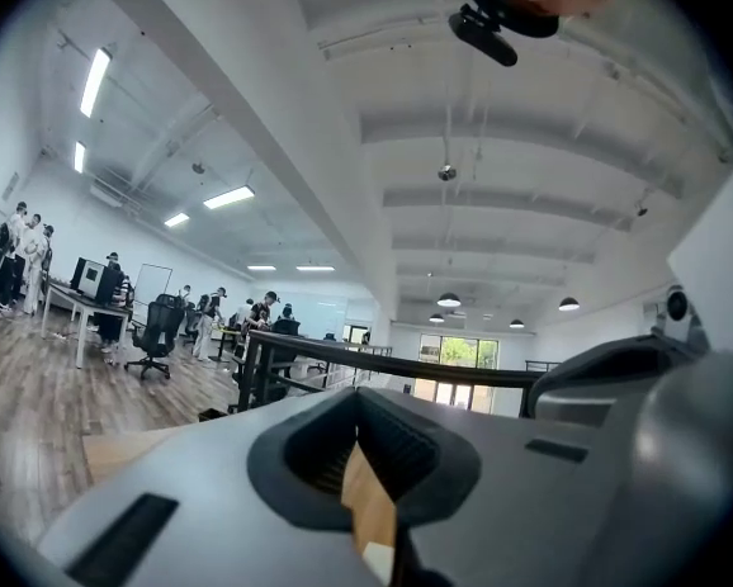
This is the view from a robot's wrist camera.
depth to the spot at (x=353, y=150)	7 ft
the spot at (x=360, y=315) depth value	18 ft
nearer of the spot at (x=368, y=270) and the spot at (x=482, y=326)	the spot at (x=368, y=270)
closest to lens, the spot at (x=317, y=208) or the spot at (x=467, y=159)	the spot at (x=317, y=208)
